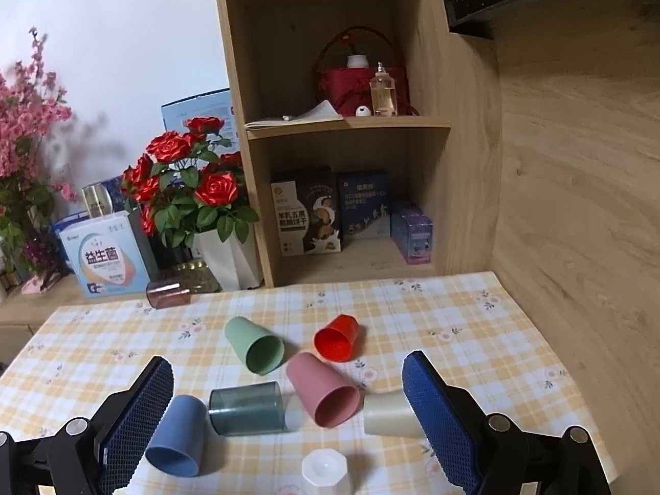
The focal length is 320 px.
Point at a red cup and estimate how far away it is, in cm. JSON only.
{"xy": [339, 349], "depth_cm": 51.0}
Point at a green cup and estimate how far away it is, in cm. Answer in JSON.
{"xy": [248, 340], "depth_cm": 47.4}
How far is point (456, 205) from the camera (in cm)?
59.2
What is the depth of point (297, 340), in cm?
55.8
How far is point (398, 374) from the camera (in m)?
0.452
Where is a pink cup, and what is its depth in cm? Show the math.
Position in the image: (336, 401)
Endpoints: (301, 402), (340, 373)
Span in pixels = √((340 - 301)² + (402 - 373)²) = 49 px
Physical span ≈ 6.2 cm
Depth = focal length · physical span / span in pixels = 320 · 6.2 / 49 = 40.5 cm
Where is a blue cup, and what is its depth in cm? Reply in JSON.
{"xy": [175, 449], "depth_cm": 31.1}
